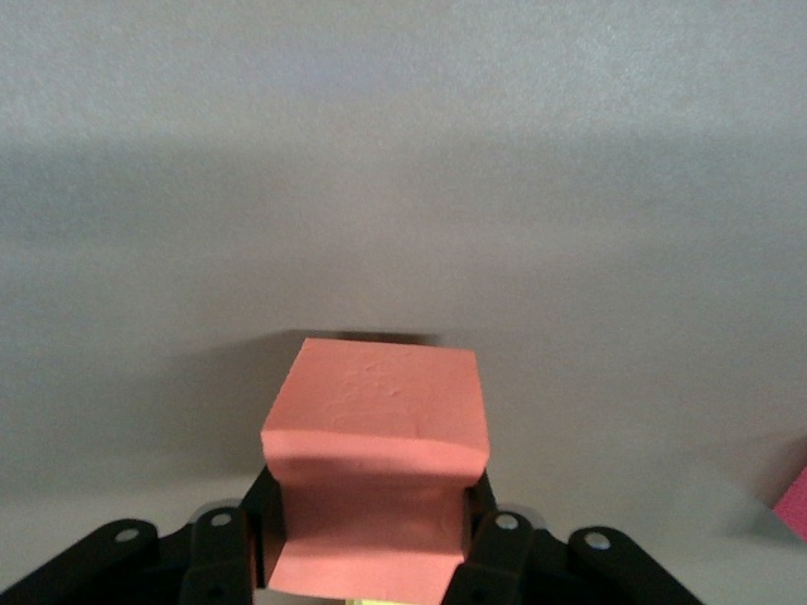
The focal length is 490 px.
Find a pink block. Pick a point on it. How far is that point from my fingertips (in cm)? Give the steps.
Where the fingertips would meet: at (376, 492), depth ≈ 16.4 cm
Pink block: at (373, 435), depth ≈ 12.7 cm
Forward = object depth − fingertip depth = 12.7 − 16.4 = -3.7 cm
Right of the fingertips ≈ 0.2 cm
Down from the fingertips ≈ -2.9 cm
Distance = √(forward² + right² + down²) = √((-3.7)² + 0.2² + (-2.9)²) = 4.7 cm
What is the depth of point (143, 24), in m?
0.154
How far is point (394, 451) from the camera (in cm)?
12.7
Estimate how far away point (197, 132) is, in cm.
16.7
